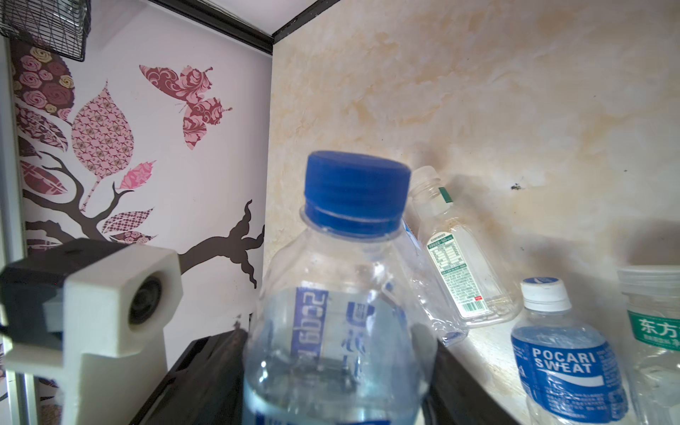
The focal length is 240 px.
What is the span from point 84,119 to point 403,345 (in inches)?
25.08

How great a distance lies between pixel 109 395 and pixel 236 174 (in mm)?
600

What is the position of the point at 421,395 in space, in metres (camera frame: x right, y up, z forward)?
(0.028, -0.056, 0.074)

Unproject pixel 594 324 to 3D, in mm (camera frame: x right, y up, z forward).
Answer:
(231, -100, 209)

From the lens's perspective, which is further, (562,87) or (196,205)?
(196,205)

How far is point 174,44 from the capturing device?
1.718ft

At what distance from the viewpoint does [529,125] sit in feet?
0.784

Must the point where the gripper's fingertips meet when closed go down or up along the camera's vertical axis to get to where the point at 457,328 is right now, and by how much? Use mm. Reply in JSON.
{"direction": "down", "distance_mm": 76}

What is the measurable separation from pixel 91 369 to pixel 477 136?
34.0cm

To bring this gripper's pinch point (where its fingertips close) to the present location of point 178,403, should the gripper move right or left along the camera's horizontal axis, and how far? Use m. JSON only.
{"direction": "left", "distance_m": 0.037}

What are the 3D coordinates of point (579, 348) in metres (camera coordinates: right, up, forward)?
(0.186, -0.102, 0.177)

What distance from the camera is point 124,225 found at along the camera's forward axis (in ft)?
1.659

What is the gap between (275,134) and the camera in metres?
0.602

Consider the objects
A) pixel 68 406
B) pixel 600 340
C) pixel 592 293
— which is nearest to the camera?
pixel 68 406

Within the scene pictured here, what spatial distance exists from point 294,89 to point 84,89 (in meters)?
0.390

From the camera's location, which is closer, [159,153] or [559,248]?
[559,248]

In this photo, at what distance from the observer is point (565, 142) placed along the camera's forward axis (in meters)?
0.220

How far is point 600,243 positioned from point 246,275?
0.716 m

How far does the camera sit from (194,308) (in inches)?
24.46

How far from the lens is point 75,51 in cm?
40.0

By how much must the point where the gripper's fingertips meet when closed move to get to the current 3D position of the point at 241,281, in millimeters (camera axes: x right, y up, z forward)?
(-259, -168, 605)

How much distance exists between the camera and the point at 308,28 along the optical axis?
19.62 inches

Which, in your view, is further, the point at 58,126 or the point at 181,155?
the point at 181,155

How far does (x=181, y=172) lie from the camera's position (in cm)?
56.3

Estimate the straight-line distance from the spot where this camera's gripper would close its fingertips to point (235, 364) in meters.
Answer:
0.034

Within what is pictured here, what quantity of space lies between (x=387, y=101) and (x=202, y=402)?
372mm

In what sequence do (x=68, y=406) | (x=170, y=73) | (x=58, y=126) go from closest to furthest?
1. (x=68, y=406)
2. (x=58, y=126)
3. (x=170, y=73)
